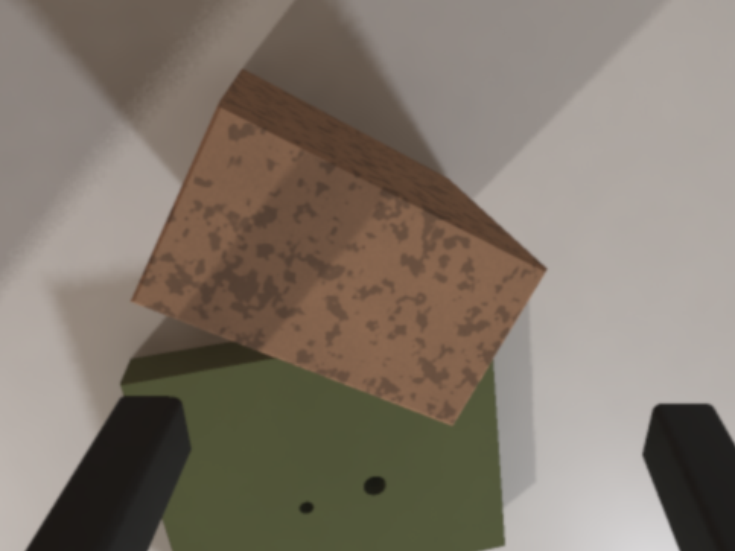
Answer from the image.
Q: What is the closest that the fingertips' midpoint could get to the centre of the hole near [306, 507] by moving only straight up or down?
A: Approx. 10.1 cm.
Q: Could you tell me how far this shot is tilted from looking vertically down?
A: Approx. 21 degrees.
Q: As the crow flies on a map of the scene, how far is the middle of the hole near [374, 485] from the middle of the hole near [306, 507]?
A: Approx. 2.8 cm.
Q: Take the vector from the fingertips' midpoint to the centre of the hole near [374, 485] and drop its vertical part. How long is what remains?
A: Approx. 9.1 cm.
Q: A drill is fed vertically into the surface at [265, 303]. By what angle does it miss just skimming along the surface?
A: Approx. 90 degrees.
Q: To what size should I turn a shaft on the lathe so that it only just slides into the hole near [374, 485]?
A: Approx. 0.9 cm.
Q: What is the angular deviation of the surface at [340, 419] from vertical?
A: Approx. 90 degrees.
